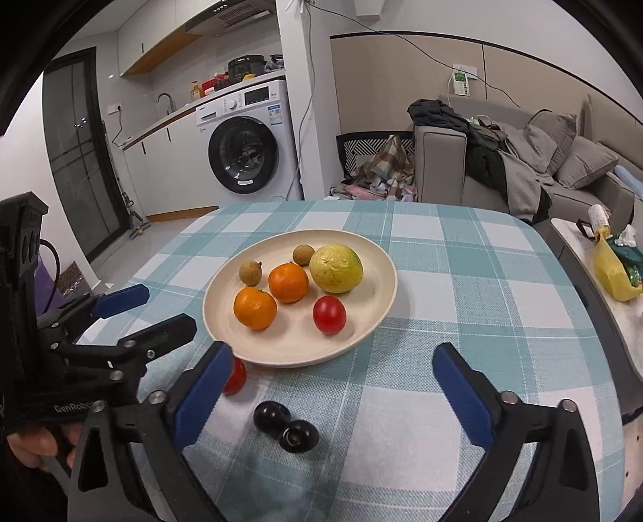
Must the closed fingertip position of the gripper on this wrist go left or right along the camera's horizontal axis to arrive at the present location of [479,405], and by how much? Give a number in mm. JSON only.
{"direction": "right", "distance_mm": 47}

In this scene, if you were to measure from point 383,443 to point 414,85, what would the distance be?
2.39 meters

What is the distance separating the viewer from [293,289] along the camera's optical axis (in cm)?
24.1

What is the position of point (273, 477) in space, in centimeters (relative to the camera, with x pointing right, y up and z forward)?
(-4.0, -13.5, 12.1)

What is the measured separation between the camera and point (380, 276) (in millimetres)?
258

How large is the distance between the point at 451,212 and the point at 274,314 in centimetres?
34.5

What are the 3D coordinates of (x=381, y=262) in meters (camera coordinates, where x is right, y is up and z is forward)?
(0.054, 0.016, 0.265)

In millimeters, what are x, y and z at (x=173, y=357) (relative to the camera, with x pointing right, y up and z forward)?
(-165, -83, 206)

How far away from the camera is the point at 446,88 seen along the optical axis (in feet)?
4.97

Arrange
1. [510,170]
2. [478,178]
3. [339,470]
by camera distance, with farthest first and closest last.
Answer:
[478,178] → [510,170] → [339,470]

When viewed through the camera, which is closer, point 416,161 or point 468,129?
point 468,129

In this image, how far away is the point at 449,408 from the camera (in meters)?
0.15

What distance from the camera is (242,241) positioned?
38.1 cm

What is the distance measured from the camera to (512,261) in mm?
269

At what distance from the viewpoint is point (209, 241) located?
1.302ft

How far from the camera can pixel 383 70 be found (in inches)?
60.69

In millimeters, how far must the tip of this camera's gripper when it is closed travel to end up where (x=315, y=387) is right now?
71

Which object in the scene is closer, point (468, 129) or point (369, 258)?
point (369, 258)

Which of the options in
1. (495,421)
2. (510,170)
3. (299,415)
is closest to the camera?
(495,421)

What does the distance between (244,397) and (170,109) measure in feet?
9.83

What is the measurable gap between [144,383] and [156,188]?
2.42 meters

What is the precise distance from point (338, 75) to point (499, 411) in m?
2.44

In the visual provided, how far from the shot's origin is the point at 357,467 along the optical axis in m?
0.12

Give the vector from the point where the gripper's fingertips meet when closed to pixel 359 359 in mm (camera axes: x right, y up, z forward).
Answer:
(21, -32, 66)

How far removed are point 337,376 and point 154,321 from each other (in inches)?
9.42

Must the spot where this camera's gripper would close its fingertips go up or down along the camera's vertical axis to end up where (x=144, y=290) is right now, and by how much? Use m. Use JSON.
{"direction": "up", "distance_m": 0.026}

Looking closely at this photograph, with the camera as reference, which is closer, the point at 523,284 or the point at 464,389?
the point at 464,389
